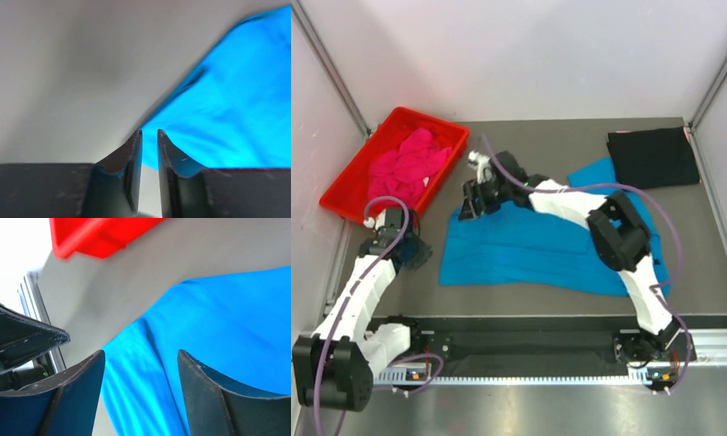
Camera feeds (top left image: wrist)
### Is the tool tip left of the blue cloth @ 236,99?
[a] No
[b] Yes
b

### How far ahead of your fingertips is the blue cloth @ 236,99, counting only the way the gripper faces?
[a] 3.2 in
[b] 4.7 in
a

